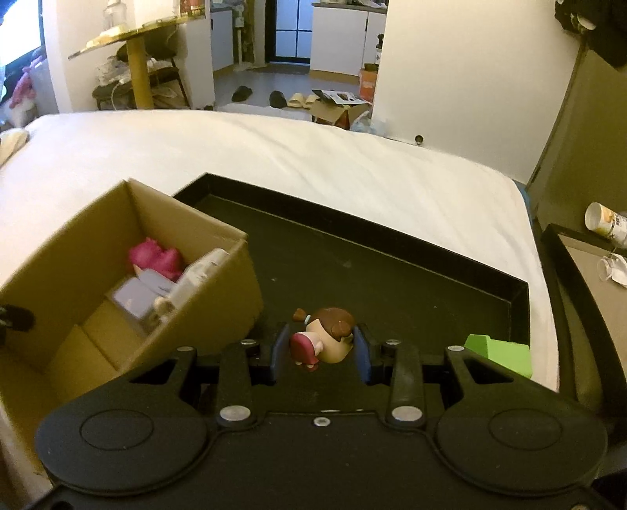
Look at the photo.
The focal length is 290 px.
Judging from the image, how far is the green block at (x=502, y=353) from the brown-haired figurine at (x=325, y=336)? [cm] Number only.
14.8
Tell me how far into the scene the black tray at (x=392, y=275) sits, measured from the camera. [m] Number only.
0.293
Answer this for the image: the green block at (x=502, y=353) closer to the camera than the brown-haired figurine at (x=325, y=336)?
no
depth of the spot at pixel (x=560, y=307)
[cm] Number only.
30.4
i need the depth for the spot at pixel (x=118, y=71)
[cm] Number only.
110.4
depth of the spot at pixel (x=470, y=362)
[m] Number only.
0.076
